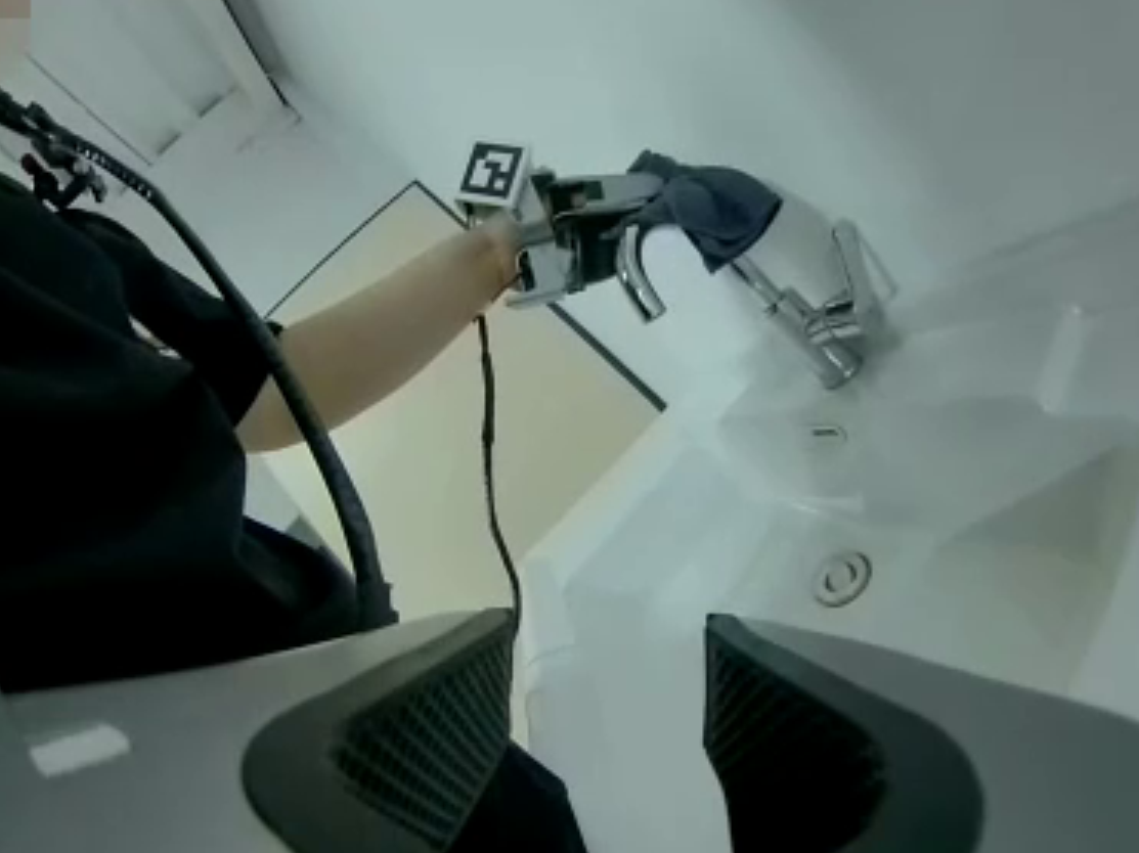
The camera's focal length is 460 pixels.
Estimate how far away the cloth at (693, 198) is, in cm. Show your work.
True size ≈ 13.4 cm
Opposite edges: (635, 160), (753, 238)
Size in pixels = sqrt((753 - 635)^2 + (238 - 160)^2) = 141 px
Distance = focal length * true size / size in pixels = 460 * 13.4 / 141 = 43.7 cm
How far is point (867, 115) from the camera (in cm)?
29.0
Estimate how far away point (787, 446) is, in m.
0.529
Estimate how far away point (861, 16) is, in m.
0.236
